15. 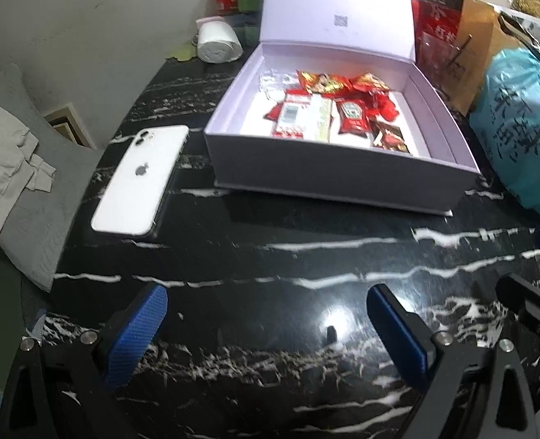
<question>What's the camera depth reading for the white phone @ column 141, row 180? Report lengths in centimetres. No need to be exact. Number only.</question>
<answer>23</answer>
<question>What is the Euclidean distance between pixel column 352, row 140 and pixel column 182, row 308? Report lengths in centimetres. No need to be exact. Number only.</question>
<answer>23</answer>
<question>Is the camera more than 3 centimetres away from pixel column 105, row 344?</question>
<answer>Yes</answer>
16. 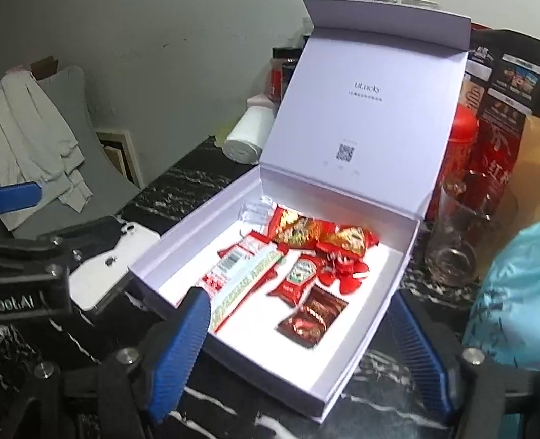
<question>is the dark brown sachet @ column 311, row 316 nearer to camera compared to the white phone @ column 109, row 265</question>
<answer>Yes</answer>
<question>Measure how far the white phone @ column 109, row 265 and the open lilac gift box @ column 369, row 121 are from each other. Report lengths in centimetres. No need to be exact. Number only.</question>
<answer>37</answer>
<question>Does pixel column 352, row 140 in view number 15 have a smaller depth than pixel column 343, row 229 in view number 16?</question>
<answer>Yes</answer>
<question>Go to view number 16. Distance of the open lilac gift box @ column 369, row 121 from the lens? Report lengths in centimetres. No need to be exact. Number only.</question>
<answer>35</answer>
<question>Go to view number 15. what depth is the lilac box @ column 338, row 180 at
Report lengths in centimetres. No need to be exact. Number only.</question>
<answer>19</answer>
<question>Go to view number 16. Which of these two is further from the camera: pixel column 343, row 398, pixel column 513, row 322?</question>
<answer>pixel column 343, row 398</answer>
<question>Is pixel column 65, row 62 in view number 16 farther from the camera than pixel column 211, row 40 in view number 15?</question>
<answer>Yes</answer>
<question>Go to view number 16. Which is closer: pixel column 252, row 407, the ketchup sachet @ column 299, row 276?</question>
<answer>pixel column 252, row 407</answer>
